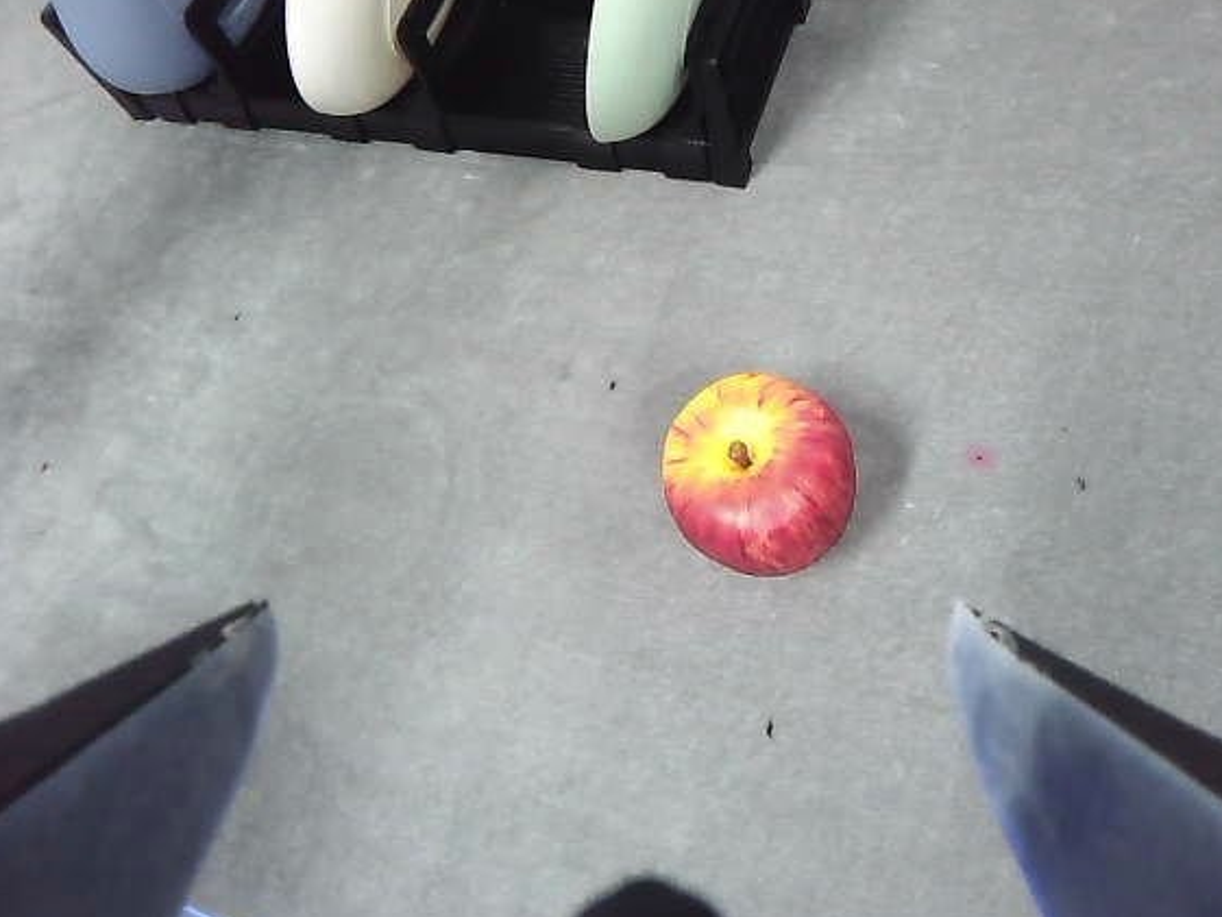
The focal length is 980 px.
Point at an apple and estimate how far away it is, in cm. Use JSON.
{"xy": [756, 451], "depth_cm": 34.8}
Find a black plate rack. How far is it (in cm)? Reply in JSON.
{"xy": [499, 81], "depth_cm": 53.5}
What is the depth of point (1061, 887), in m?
0.109
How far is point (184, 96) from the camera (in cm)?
57.2
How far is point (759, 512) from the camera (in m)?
0.337
